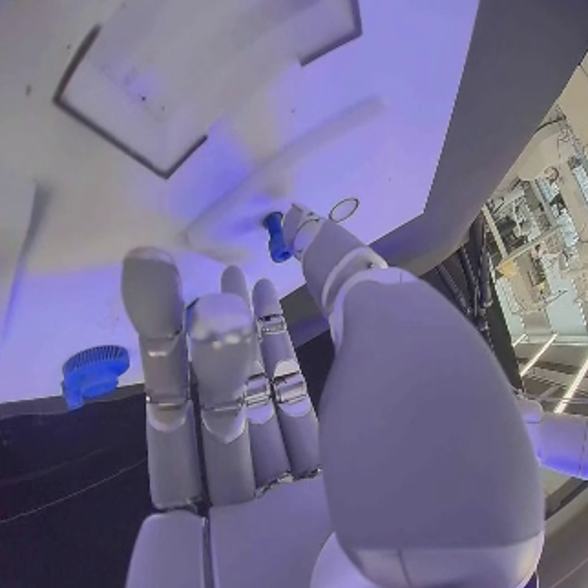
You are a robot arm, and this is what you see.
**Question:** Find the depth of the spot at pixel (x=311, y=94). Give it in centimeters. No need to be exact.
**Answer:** 8 centimeters

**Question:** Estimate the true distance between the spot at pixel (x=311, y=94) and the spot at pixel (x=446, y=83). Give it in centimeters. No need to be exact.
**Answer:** 8 centimeters

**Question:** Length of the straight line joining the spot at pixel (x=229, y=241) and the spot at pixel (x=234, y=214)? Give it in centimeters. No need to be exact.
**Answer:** 2 centimeters

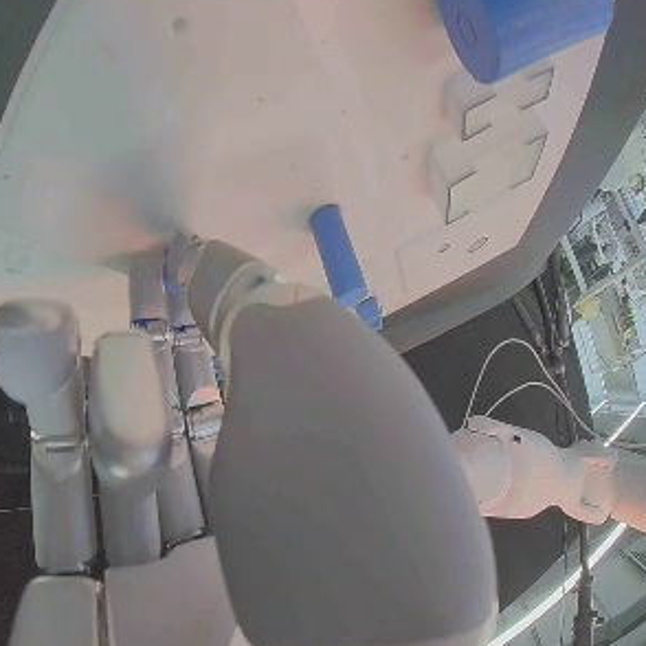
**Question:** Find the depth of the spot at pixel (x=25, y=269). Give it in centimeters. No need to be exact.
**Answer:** 10 centimeters

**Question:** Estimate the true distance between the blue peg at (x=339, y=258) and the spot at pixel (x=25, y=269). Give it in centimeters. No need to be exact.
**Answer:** 16 centimeters

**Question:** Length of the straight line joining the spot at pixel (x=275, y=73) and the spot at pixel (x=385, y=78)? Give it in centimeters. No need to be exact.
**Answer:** 5 centimeters

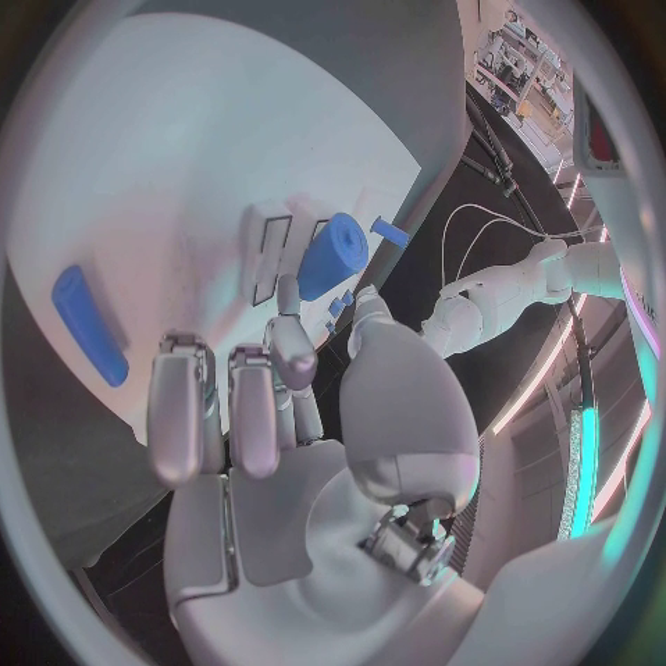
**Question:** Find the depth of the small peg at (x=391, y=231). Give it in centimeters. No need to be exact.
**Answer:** 21 centimeters

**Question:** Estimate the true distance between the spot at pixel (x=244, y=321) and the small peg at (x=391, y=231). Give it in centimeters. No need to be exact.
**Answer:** 18 centimeters

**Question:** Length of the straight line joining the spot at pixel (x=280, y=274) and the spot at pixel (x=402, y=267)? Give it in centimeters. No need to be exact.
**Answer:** 69 centimeters

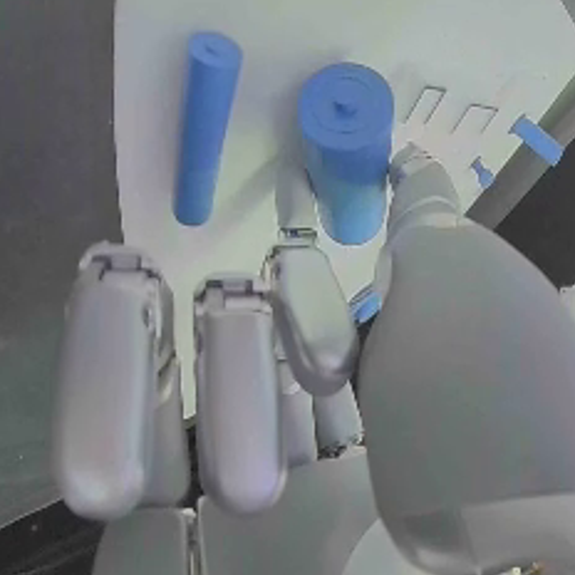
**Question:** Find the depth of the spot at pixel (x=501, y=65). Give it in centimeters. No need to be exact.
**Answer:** 15 centimeters

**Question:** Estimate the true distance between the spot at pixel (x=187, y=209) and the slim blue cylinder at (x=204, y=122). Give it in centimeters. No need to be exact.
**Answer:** 3 centimeters

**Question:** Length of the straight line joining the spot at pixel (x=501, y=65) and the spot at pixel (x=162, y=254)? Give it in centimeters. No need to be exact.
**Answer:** 20 centimeters

